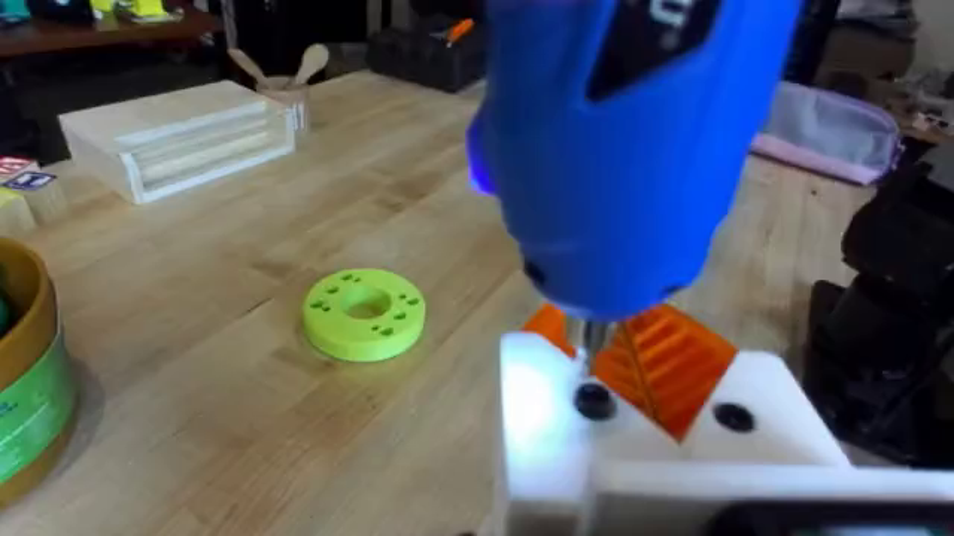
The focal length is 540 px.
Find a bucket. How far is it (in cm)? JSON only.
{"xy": [38, 384], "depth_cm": 27.0}
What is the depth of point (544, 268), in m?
0.112
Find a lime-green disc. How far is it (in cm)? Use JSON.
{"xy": [362, 310], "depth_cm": 42.0}
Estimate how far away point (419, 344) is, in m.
0.410
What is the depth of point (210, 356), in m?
0.378
